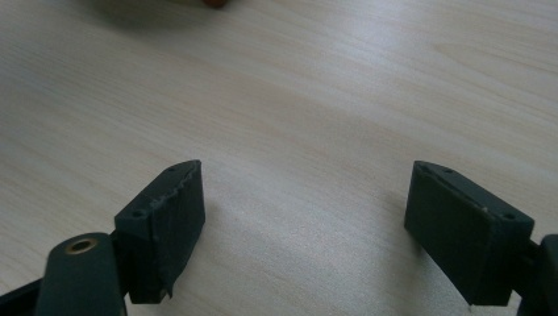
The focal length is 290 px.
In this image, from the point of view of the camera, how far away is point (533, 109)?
128 mm

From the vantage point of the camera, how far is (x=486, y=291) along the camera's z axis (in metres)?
0.063

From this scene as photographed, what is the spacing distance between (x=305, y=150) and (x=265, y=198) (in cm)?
2.6

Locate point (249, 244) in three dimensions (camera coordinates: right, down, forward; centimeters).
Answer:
(-1.0, 3.0, 9.9)

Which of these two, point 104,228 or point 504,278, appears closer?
point 504,278

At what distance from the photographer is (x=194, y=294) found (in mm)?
92

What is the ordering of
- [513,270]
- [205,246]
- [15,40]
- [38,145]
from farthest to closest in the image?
1. [15,40]
2. [38,145]
3. [205,246]
4. [513,270]

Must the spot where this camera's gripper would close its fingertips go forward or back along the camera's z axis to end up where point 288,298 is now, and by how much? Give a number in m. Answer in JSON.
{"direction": "back", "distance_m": 0.021}

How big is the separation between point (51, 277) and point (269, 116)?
93mm

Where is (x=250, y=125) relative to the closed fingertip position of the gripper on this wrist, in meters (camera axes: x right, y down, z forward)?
(-0.021, -0.020, 0.011)

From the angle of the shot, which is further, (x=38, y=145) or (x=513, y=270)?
(x=38, y=145)

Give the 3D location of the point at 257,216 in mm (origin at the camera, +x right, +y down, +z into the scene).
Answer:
(-8, 21, 104)

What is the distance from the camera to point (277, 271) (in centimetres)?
9.5

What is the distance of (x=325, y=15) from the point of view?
161mm

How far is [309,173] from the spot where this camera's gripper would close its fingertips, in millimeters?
4

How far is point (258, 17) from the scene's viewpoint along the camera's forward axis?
16.0cm

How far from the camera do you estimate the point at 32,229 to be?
10.2cm

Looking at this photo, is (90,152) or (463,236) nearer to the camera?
(463,236)

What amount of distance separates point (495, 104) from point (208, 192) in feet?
0.435

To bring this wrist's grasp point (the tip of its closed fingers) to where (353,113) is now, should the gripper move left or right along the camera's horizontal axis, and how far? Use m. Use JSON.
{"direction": "right", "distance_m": 0.024}

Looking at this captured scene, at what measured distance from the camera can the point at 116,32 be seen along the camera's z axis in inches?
6.07

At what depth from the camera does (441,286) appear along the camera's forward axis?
3.65 inches

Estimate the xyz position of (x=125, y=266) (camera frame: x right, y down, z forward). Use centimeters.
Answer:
(-3.2, 2.3, 6.0)

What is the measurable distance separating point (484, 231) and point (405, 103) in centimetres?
8.1

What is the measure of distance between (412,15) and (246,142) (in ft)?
0.404

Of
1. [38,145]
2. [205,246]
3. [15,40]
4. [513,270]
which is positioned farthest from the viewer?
[15,40]
